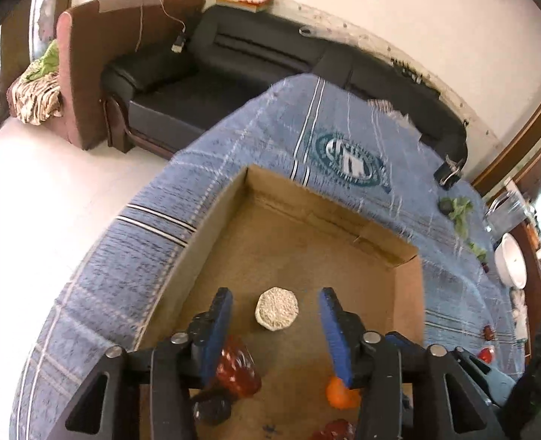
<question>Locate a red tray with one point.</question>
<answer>No red tray in this image</answer>
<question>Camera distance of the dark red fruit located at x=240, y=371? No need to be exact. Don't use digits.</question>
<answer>Eleven centimetres</answer>
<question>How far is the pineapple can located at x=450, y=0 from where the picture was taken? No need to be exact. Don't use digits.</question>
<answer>No pineapple can in view</answer>
